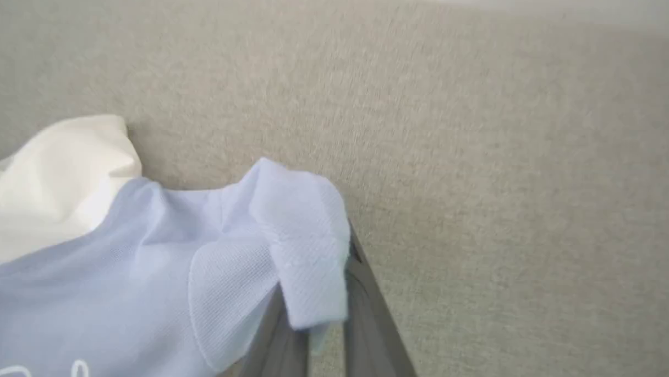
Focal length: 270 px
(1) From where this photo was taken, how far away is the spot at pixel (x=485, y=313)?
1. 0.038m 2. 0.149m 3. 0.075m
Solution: 2.
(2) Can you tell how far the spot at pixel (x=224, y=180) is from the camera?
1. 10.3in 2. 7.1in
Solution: 2.
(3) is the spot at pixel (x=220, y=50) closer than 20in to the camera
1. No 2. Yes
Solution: 2.
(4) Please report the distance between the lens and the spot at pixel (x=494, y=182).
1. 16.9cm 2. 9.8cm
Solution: 1.
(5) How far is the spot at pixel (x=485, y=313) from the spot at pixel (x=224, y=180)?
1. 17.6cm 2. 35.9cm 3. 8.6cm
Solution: 1.
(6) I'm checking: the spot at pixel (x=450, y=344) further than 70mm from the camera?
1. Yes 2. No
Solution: 1.
